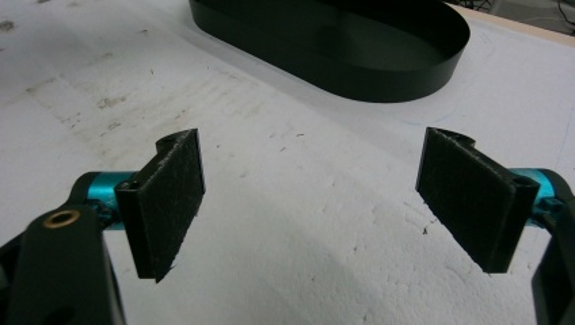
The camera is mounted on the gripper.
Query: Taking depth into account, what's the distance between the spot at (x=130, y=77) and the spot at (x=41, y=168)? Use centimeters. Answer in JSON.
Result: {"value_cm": 10.4}
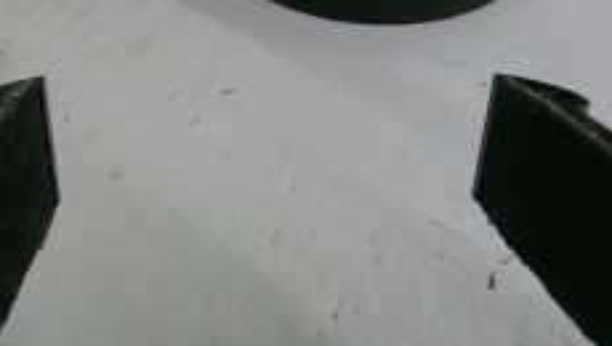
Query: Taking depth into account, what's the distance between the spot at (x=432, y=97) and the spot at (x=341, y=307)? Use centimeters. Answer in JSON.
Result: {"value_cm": 8.7}
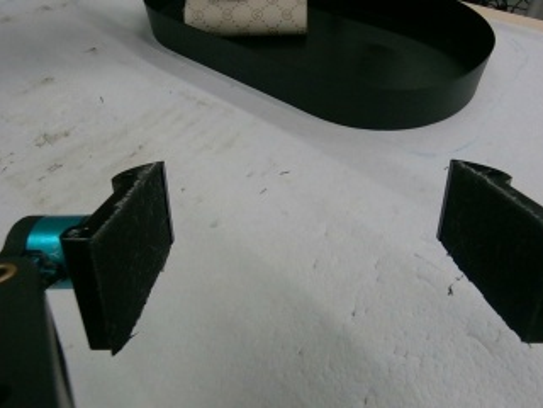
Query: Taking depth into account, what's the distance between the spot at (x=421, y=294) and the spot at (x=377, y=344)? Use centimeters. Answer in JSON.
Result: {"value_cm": 3.1}
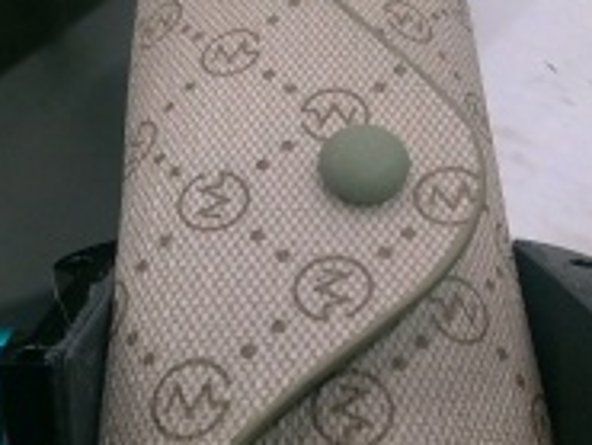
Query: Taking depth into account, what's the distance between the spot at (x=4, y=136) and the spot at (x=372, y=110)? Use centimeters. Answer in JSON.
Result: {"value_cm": 22.1}
